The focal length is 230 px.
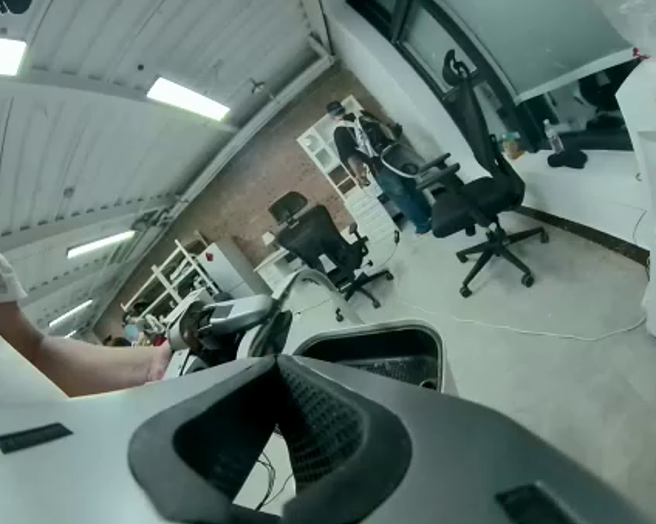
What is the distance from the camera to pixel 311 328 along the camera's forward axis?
237.7 centimetres

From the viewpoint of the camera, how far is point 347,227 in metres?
3.804

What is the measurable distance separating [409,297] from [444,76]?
1516 mm

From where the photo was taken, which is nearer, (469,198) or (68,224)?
(469,198)

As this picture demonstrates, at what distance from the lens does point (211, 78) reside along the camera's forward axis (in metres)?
1.973

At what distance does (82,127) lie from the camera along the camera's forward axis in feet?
3.827

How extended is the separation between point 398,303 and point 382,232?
1512mm

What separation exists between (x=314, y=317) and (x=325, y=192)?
204.0cm

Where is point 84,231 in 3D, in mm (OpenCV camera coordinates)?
(-3544, -417, 2284)

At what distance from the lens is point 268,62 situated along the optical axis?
243.2cm

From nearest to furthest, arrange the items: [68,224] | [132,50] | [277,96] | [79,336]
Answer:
[132,50], [68,224], [277,96], [79,336]

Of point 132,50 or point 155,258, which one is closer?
point 132,50

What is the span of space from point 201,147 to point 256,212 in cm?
143.9

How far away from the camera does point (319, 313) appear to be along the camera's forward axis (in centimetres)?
259.2

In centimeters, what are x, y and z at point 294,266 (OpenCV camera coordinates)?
(-49.6, 7.2, 349.8)

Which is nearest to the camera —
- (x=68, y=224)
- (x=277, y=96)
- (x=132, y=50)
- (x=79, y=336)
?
(x=132, y=50)

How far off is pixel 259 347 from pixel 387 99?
3.438 meters

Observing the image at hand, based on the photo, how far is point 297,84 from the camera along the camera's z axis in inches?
112.76

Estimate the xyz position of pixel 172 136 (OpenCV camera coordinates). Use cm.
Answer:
(-198.2, -166.0, 237.6)

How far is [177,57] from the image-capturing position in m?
1.385

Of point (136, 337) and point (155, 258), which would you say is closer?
point (136, 337)

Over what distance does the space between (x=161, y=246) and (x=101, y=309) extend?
223.7 centimetres

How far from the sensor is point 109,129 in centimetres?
144.9
